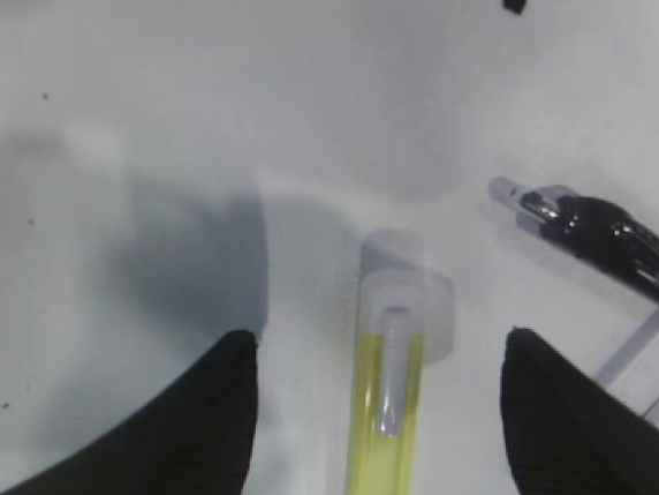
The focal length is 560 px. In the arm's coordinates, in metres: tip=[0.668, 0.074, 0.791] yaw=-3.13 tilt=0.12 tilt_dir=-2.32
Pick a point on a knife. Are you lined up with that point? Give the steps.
Knife: pixel (639, 256)
Going straight down, the gripper lands at: (373, 338)
Gap right in the image ≈ 0.059 m
Gap up in the image ≈ 0.022 m
Image right, in the arm's axes = (cos(yaw), sin(yaw)) = (cos(-3.13), sin(-3.13)) = (-1.000, -0.012)
Image up, in the arm's axes = (-sin(yaw), cos(yaw)) = (0.012, -1.000)
Move = gap right · image right + gap up · image up = 0.059 · (-1.000, -0.012) + 0.022 · (0.012, -1.000) = (-0.059, -0.023) m
New position = tip + move = (0.668, 0.074) + (-0.059, -0.023) = (0.609, 0.051) m
Distance to move = √((-0.059)² + (-0.023)²) = 0.063 m
Lined up (within 0.02 m)? 0.063 ≥ 0.02, so no
